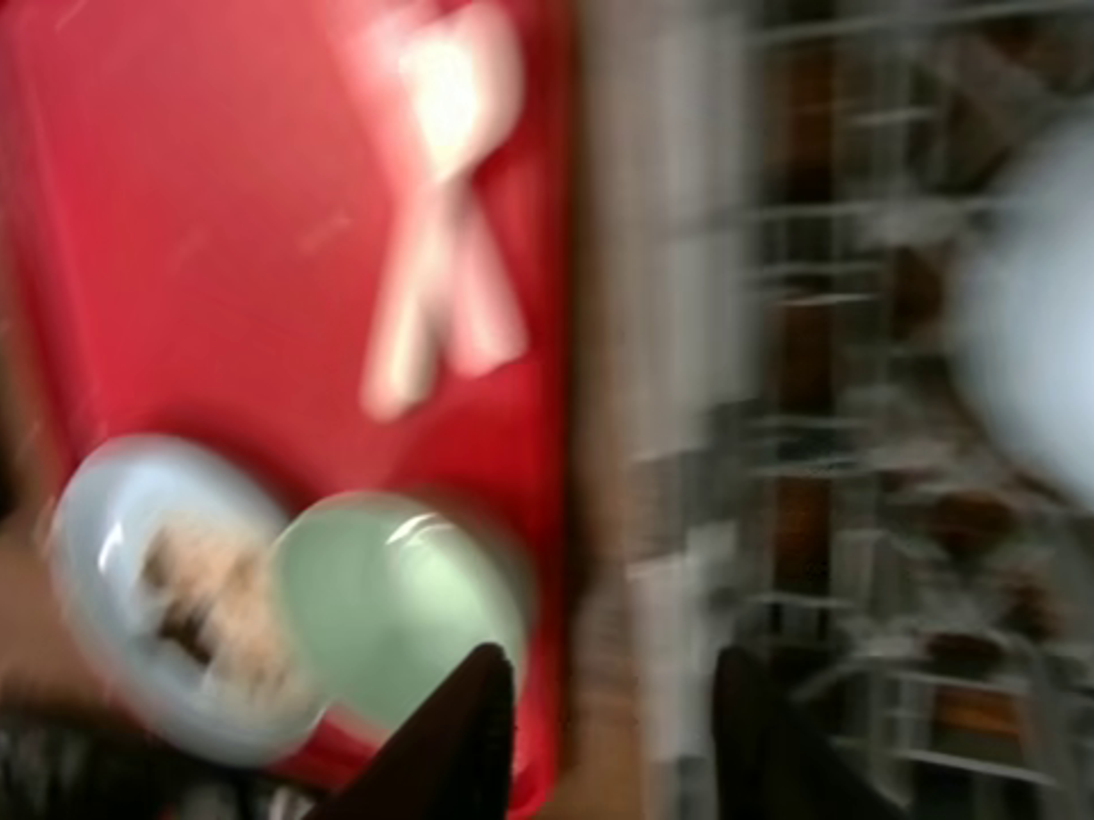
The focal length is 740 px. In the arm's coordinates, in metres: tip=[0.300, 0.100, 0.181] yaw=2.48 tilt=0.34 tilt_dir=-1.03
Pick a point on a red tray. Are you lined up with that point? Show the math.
Red tray: at (190, 174)
Spot straight below the gripper: (774, 359)
Error right in the image: about -0.263 m
Error up in the image: about 0.061 m
Image right, in the arm's axes = (cos(yaw), sin(yaw)) = (cos(2.48), sin(2.48)) = (-0.789, 0.614)
Image up, in the arm's axes = (-sin(yaw), cos(yaw)) = (-0.614, -0.789)
Move = error right * image right + error up * image up = -0.263 * (-0.789, 0.614) + 0.061 * (-0.614, -0.789) = (0.170, -0.210) m
New position = tip + move = (0.300, 0.100) + (0.170, -0.210) = (0.470, -0.110) m
Length of the move = sqrt(0.170^2 + (-0.210)^2) = 0.270 m
Lined up (within 0.02 m)? 0.270 >= 0.02, so no
